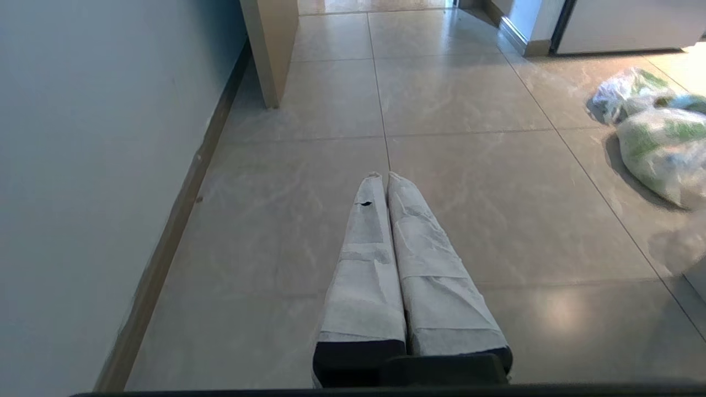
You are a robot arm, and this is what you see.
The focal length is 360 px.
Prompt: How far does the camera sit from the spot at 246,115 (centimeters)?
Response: 139.8 cm

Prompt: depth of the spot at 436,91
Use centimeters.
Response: 147.7 cm

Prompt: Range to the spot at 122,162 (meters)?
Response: 0.757 m

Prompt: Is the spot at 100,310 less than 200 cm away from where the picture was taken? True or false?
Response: true

